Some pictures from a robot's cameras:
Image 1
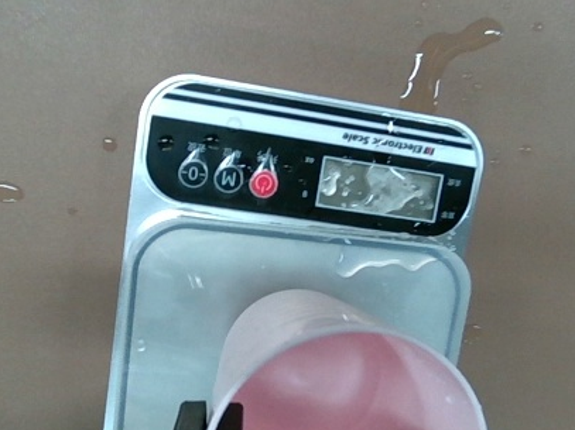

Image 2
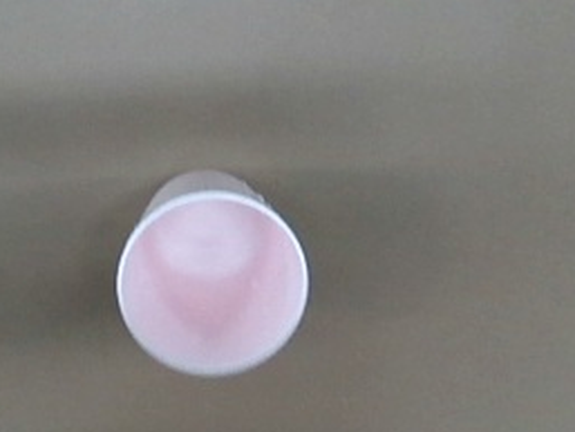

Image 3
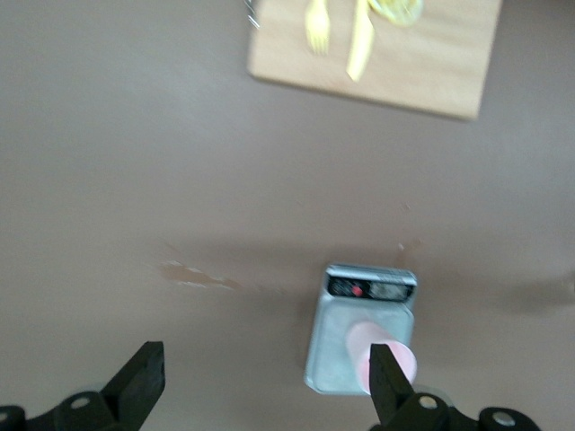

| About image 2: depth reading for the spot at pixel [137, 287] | 36.3 centimetres |
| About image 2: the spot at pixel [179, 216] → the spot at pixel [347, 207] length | 8.4 centimetres |
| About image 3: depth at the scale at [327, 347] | 51.6 centimetres |
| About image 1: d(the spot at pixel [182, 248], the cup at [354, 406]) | 9.0 centimetres |
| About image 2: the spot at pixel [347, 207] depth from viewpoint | 43.1 centimetres |
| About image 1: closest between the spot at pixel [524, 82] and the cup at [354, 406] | the cup at [354, 406] |
